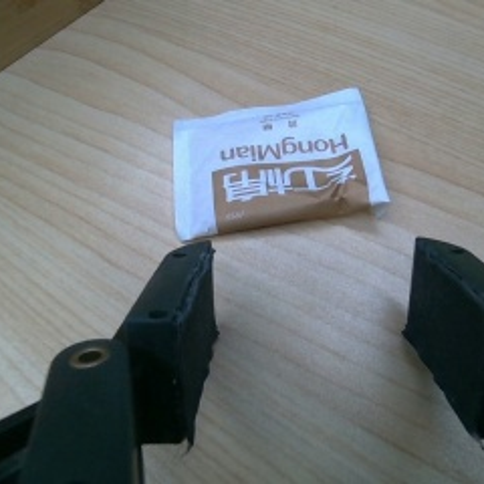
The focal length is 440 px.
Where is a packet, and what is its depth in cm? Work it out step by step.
Position in the image: (277, 164)
Edge pixels: (173, 177), (373, 150)
Size in the image = sqrt((373 - 173)^2 + (177 - 150)^2) = 202 px
True size ≈ 5.9 cm
Distance = focal length * true size / size in the image = 440 * 5.9 / 202 = 12.9 cm
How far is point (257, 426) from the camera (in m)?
0.097
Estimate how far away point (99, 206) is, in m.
0.130
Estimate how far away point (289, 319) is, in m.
0.111
